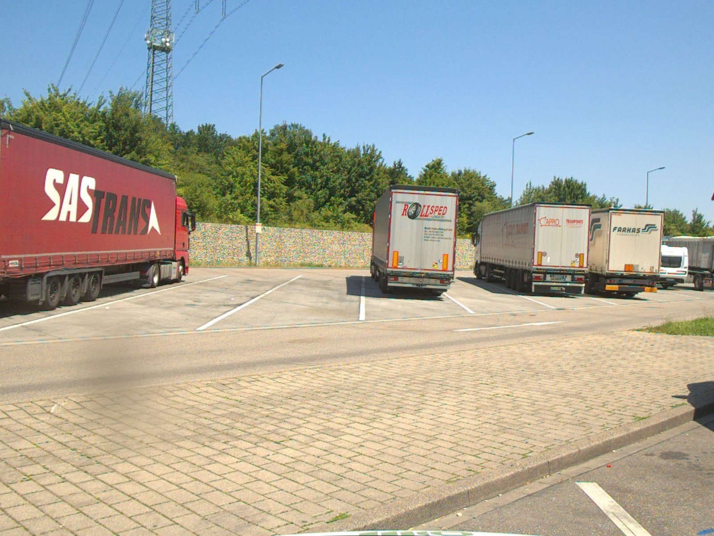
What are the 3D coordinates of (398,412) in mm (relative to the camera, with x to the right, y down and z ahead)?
(385, 1286, 6742)

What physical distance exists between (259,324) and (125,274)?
7819mm

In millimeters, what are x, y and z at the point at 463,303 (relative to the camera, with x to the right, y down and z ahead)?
(3805, 1230, 25652)

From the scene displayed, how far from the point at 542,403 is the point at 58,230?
13.9 m

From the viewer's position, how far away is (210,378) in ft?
27.2

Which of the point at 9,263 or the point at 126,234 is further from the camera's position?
the point at 126,234

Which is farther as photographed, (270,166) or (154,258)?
(270,166)

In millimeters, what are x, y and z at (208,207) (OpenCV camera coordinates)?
(-9939, -3857, 48577)

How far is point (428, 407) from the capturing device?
7.10 m

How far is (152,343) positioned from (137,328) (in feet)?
8.31

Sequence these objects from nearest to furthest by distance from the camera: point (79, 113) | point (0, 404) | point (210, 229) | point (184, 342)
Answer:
1. point (0, 404)
2. point (184, 342)
3. point (79, 113)
4. point (210, 229)

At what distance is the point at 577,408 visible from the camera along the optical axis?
23.5 feet

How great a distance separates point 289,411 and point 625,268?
2893 centimetres

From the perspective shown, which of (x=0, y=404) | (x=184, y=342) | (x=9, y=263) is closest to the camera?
(x=0, y=404)

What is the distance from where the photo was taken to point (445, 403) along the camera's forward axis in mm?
7167

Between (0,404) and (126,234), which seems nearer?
(0,404)

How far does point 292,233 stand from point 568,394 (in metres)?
44.1

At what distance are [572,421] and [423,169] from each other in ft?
214

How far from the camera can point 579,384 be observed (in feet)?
27.7

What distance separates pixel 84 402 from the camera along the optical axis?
674 cm

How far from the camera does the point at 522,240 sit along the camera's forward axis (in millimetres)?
33951

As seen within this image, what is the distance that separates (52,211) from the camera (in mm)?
17354

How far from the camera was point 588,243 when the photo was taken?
105ft
